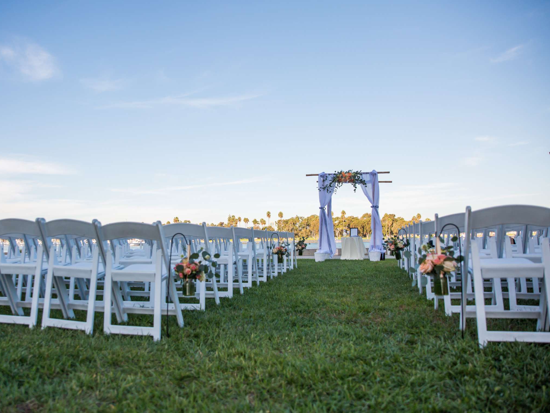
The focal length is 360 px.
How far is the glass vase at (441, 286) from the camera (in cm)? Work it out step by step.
Endpoints: (442, 274), (442, 295)
Physical size ≈ 15.8 cm
Apparent size = 295 − 274 = 21 px
Depth = focal length × physical size ÷ apparent size = 360 × 15.8 ÷ 21 = 270.9 cm
